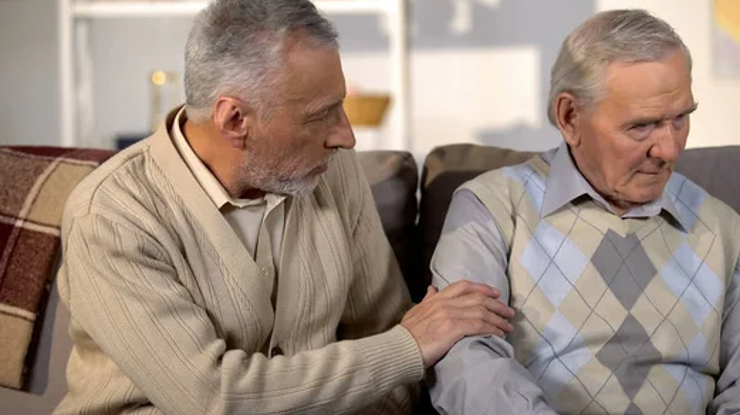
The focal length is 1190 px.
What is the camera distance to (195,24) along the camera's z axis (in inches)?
72.5

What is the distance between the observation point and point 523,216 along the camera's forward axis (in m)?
1.94

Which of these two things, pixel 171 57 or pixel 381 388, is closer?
pixel 381 388

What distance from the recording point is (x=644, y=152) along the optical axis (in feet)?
6.09

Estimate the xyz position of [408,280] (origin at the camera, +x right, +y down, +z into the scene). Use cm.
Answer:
(7, 14, 226)

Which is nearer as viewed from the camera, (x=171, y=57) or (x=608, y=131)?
(x=608, y=131)

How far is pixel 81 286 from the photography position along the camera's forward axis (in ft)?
5.80

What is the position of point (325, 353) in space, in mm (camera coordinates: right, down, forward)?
(-65, 215, 1767)

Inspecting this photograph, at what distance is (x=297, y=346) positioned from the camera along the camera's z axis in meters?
1.93

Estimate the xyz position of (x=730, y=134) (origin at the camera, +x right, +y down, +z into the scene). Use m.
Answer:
(1.27, -0.26, 4.18)

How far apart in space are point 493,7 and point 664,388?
2514mm

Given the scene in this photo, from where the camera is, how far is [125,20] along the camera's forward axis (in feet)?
14.0

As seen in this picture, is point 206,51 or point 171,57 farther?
point 171,57

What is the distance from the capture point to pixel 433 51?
422cm

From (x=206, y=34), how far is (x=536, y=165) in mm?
602

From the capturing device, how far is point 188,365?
1706mm

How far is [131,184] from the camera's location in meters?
1.82

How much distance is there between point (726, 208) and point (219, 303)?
865 mm

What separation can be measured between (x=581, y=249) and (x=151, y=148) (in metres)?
0.71

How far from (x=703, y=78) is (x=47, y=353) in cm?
274

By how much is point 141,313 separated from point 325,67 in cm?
46
